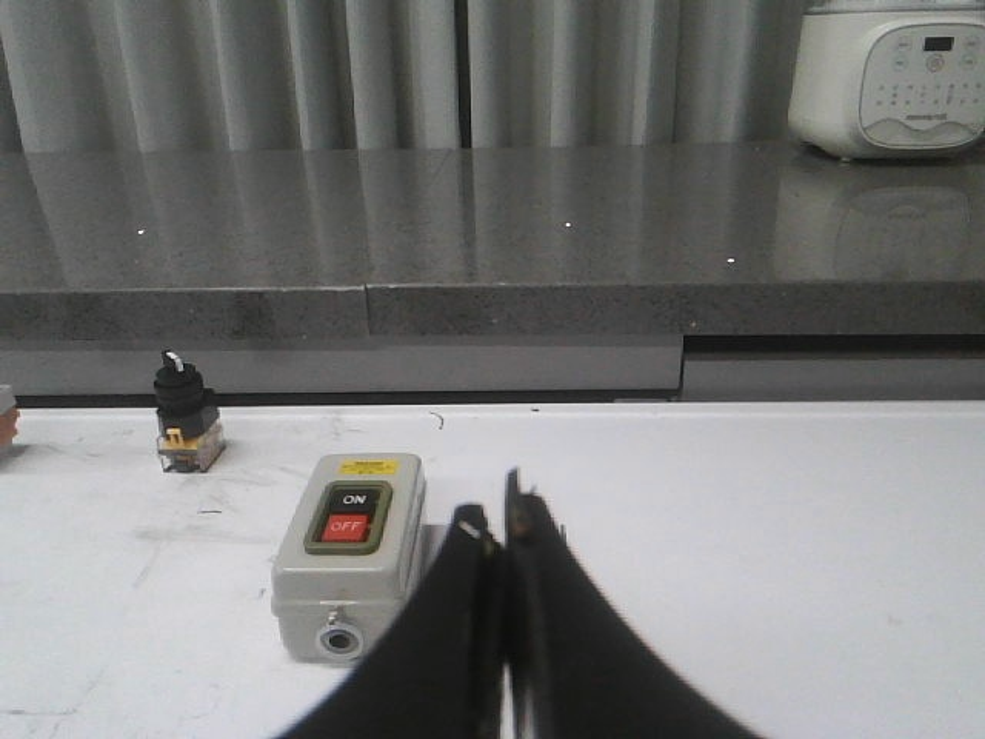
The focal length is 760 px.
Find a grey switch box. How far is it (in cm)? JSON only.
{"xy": [347, 565], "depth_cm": 32.1}
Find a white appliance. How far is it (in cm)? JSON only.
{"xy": [890, 73], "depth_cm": 81.2}
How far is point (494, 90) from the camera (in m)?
1.068
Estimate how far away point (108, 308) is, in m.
0.532
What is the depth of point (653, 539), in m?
0.411
